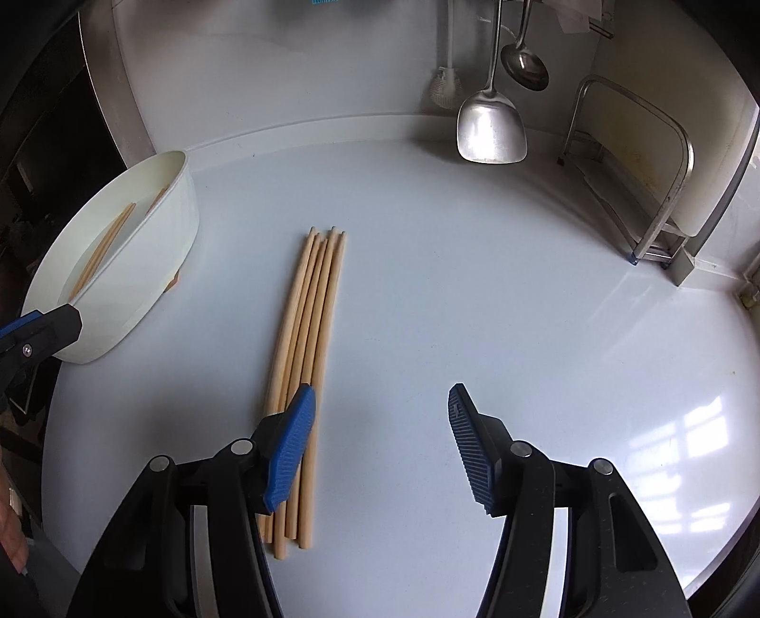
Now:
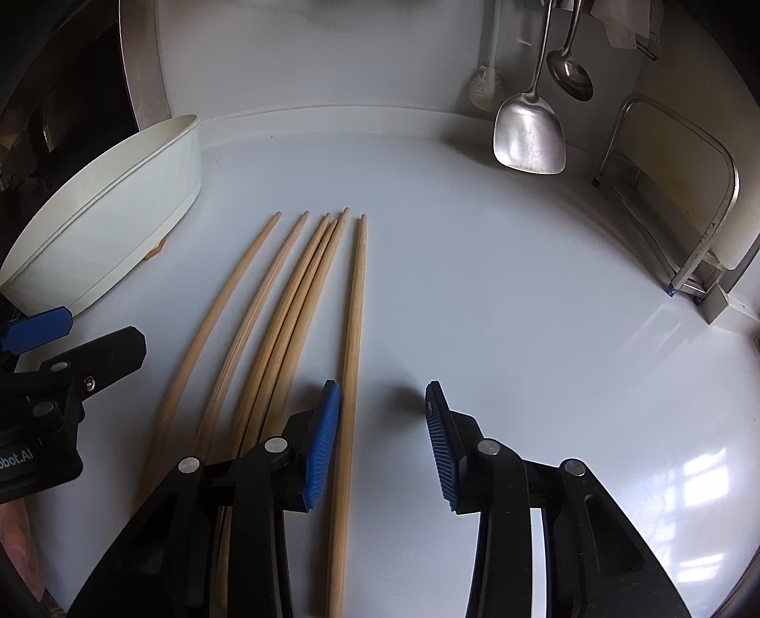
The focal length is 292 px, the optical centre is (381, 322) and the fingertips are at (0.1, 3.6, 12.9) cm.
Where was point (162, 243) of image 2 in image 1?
[177, 275]
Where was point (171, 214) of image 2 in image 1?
[180, 250]
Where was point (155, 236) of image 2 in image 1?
[170, 272]
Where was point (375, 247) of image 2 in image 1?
[355, 258]
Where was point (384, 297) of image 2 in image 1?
[372, 303]
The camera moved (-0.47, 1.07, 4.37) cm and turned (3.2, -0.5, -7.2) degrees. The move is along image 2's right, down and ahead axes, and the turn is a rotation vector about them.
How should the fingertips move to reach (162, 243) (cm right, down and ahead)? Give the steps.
In image 1: (177, 275)
Lens distortion: too large to triangulate
Estimated depth ≈ 19.2 cm
Right of the camera ≈ -18.8 cm
Down from the camera ≈ -6.8 cm
From the fingertips = (right, down, depth) - fingertips = (-18.8, -6.8, 19.2) - (0.1, 3.6, 12.9) = (-18.9, -10.4, 6.3) cm
If I closed now, would that point be between the fingertips? no
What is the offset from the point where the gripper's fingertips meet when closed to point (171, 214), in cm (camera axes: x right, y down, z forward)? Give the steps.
In image 1: (180, 250)
Lens distortion: too large to triangulate
Estimated depth ≈ 18.2 cm
Right of the camera ≈ -17.3 cm
Down from the camera ≈ -8.9 cm
From the fingertips = (right, down, depth) - fingertips = (-17.3, -8.9, 18.2) - (0.1, 3.6, 12.9) = (-17.4, -12.5, 5.3) cm
If I closed now, would that point be between the fingertips? no
